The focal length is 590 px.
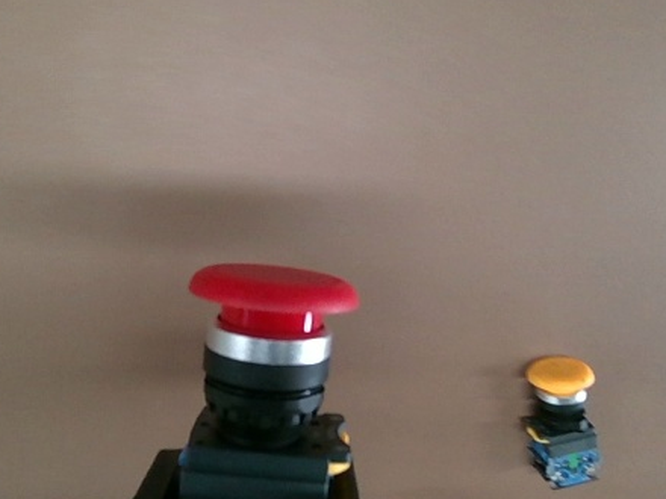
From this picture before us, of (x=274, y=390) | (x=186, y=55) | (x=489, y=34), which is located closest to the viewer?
(x=274, y=390)

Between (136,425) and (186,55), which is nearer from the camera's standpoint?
(186,55)

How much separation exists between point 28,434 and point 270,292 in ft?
0.955

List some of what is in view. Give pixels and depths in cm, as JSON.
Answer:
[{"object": "red cap", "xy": [271, 289], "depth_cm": 13.0}, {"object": "yellow-orange capped button", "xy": [560, 416], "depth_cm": 37.6}]

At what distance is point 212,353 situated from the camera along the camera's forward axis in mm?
131

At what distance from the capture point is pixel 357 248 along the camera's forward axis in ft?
1.166

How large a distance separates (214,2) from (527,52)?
181 millimetres

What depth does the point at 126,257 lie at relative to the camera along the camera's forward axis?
33.2 cm

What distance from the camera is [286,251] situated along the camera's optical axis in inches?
13.69

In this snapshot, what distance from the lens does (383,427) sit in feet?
1.248

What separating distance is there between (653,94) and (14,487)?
1.515ft

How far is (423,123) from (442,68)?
0.032 metres

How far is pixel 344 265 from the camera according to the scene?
0.356 meters

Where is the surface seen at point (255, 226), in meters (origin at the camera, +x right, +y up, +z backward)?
(-0.046, 0.014, -0.342)

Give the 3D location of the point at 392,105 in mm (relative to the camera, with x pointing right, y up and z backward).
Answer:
(34, 83, -343)

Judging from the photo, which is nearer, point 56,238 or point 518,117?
point 56,238

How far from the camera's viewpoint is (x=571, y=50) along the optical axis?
1.168 ft

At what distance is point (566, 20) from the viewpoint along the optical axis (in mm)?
352
